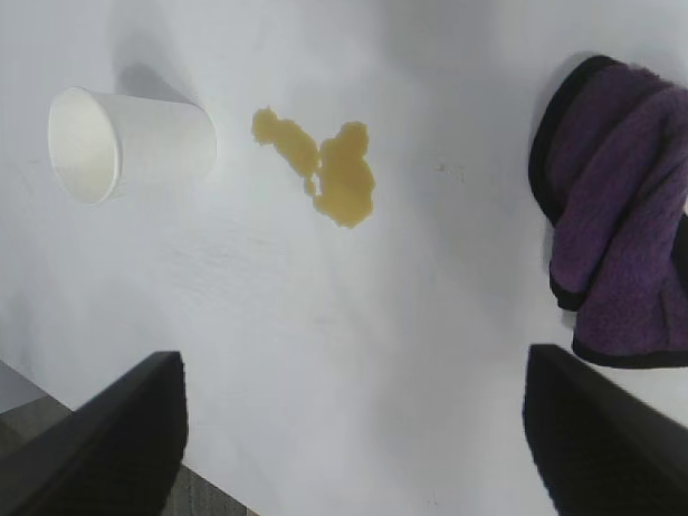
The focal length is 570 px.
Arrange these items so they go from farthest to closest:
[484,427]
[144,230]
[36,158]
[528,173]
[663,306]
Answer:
[36,158]
[144,230]
[484,427]
[528,173]
[663,306]

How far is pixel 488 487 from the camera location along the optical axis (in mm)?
297

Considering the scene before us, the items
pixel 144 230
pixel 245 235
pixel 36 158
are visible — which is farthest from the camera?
pixel 36 158

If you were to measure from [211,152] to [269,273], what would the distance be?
8.9 centimetres

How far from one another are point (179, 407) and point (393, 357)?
0.213m

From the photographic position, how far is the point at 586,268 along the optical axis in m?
0.222

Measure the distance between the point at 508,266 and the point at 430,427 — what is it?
0.101m

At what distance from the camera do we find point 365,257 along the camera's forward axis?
12.63 inches

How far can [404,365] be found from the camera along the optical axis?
0.316 metres

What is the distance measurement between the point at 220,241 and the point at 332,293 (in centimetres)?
9.7

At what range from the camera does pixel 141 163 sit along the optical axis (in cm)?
31.3

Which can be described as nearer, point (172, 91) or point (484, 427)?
point (484, 427)

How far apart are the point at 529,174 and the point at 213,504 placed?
1.627 meters

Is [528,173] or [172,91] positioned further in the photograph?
[172,91]

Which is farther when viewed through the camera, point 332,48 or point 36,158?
point 36,158

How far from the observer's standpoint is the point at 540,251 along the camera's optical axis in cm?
26.1

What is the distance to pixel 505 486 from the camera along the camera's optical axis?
292mm

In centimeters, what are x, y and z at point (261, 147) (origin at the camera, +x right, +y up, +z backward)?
(-5.1, 6.8, -35.4)

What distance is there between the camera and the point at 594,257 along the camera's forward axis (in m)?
0.219

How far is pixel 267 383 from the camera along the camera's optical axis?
38.1 cm

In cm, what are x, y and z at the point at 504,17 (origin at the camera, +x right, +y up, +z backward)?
(7.1, 10.7, -25.4)

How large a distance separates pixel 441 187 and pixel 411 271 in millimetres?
49

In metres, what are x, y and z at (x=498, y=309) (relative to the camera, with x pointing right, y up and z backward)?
(0.075, -0.025, -0.279)
